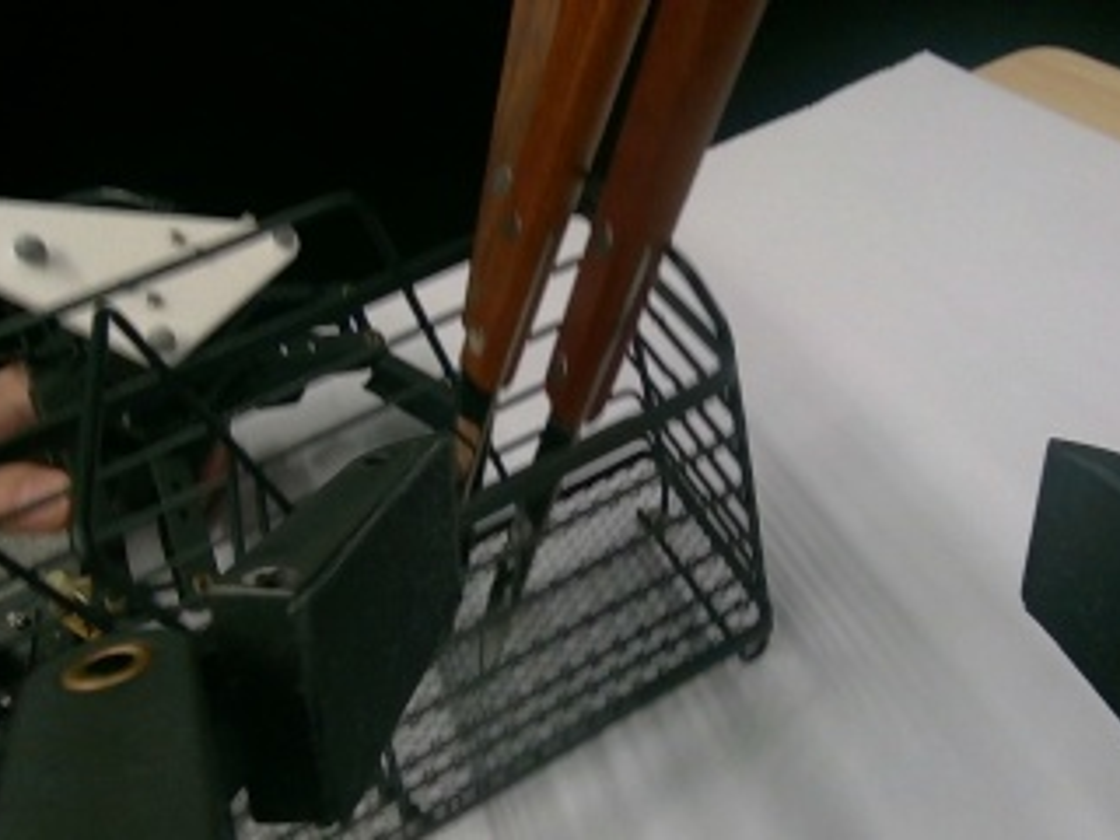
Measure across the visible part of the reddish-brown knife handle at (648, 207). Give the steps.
Actual size ≈ 1.4 cm
Edges: (603, 189), (678, 219)
Apparent size = sqrt((678 - 603)^2 + (219 - 189)^2) = 81 px
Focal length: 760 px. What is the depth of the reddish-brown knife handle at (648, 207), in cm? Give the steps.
Distance = focal length * actual size / apparent size = 760 * 1.4 / 81 = 13.1 cm
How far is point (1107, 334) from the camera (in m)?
0.300
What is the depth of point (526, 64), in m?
0.160
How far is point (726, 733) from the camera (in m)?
0.224
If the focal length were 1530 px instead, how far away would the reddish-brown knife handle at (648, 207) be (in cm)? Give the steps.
Distance = focal length * actual size / apparent size = 1530 * 1.4 / 81 = 26.4 cm
